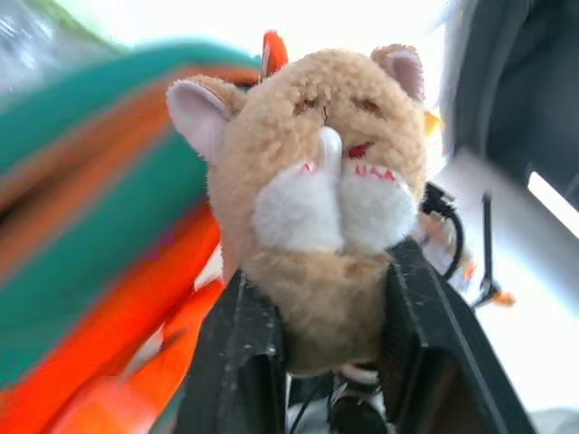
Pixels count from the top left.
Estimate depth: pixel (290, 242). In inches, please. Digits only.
2.8
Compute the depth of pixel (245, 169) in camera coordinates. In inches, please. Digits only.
3.1
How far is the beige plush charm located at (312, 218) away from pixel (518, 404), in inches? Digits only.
1.8
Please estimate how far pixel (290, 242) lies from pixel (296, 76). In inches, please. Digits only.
1.6
